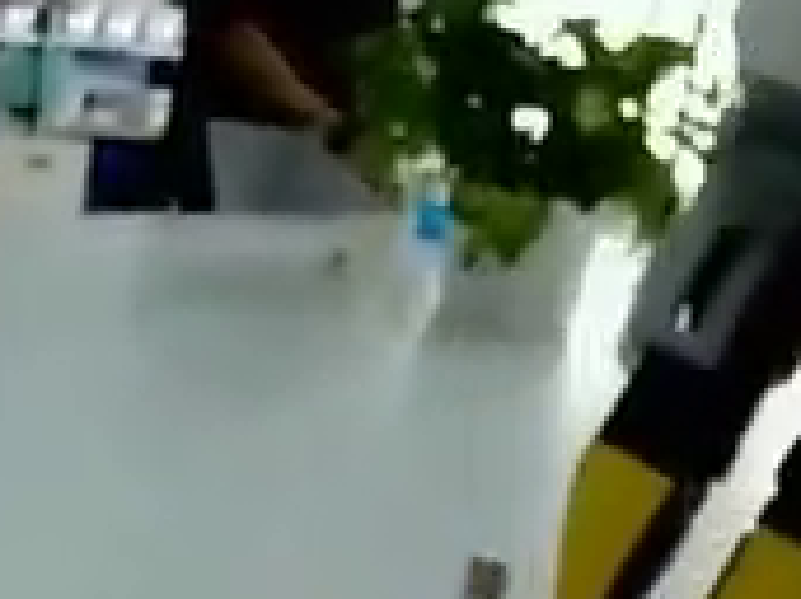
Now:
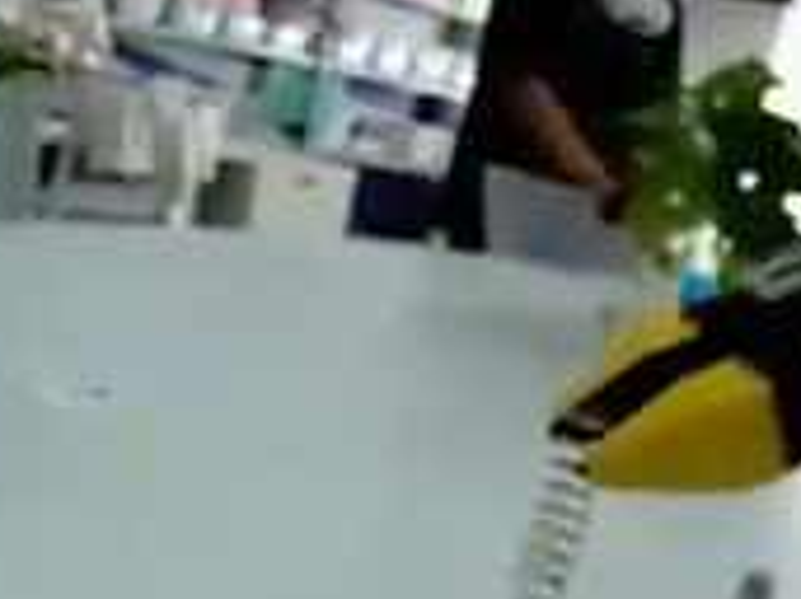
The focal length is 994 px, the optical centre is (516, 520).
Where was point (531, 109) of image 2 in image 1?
[246, 55]
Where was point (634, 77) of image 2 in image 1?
[352, 10]
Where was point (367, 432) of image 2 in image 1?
[75, 428]
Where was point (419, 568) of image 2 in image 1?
[125, 581]
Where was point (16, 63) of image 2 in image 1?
out of view
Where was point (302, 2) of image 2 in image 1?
out of view
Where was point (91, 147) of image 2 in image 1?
out of view
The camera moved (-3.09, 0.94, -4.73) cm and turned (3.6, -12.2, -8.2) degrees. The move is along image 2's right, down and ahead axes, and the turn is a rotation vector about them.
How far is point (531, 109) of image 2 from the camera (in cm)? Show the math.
In image 1: (246, 55)
Lens distortion: too large to triangulate
Depth ≈ 146.1 cm
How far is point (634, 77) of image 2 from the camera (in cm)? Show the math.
In image 1: (352, 10)
Lens distortion: too large to triangulate
Depth ≈ 148.8 cm
